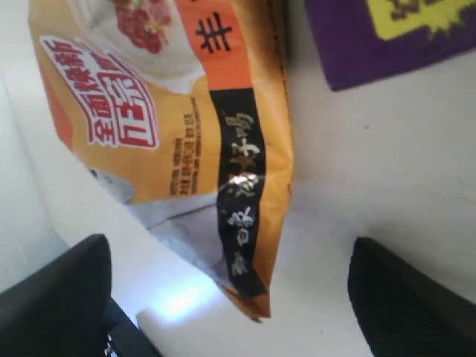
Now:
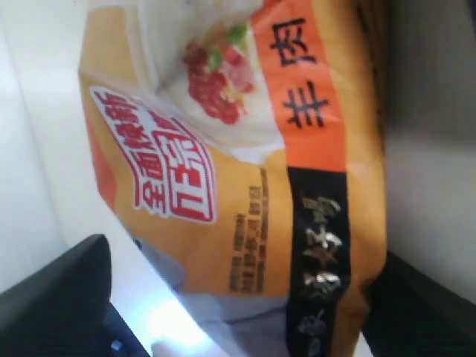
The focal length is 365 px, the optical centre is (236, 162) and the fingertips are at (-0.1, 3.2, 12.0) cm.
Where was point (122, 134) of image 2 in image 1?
[71, 78]
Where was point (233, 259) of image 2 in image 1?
[173, 172]
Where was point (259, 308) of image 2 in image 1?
[195, 204]
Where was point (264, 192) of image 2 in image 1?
[196, 118]
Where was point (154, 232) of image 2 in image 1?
[106, 161]
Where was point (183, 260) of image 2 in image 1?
[131, 179]
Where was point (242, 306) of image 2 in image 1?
[180, 204]
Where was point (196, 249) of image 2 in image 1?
[141, 171]
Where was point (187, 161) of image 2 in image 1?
[130, 98]
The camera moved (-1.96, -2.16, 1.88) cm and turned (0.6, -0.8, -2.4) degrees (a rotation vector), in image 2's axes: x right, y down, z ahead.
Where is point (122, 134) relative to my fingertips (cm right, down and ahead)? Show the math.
Same point in image 1: (71, 78)
Lens distortion: small
Without the rotation = (71, 78) rotated by (-0.6, 0.8, 2.4) degrees = (81, 76)
Shift in y = 76 − 134 = -58 px
Pixels from centre = 76 − 162 = -86 px
Depth = (focal length × move down − pixels from centre × move ahead) / shift = (365 × (-2.16) − (-86) × 1.88) / (-58) = (-788.4 − (-161.68)) / (-58) = -626.72 / (-58) = 10.8 cm
Right of the camera = (x − centre x) × depth / focal length = (122 − 236) × 10.8 / 365 = -3.4 cm
Down from the camera = (y − centre y) × depth / focal length = (134 − 162) × 10.8 / 365 = -0.8 cm
From the fingertips = (right, down, depth) − fingertips = (-3.4, -0.8, 10.8) − (-0.1, 3.2, 12.0) = (-3.3, -4.0, -1.2) cm
If I closed now, would that point be between the fingertips? no
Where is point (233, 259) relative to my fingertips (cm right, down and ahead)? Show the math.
Same point in image 1: (173, 172)
Lens distortion: small
Without the rotation = (173, 172) rotated by (-0.6, 0.8, 2.4) degrees = (178, 173)
Shift in y = 173 − 259 = -86 px
Pixels from centre = 173 − 162 = 11 px
Depth = (focal length × move down − pixels from centre × move ahead) / shift = (365 × (-2.16) − 11 × 1.88) / (-86) = (-788.4 − 20.68) / (-86) = -809.08 / (-86) = 9.4 cm
Right of the camera = (x − centre x) × depth / focal length = (233 − 236) × 9.4 / 365 = -0.1 cm
Down from the camera = (y − centre y) × depth / focal length = (259 − 162) × 9.4 / 365 = 2.5 cm
From the fingertips = (right, down, depth) − fingertips = (-0.1, 2.5, 9.4) − (-0.1, 3.2, 12.0) = (0.0, -0.7, -2.6) cm
If I closed now, would that point be between the fingertips? maybe
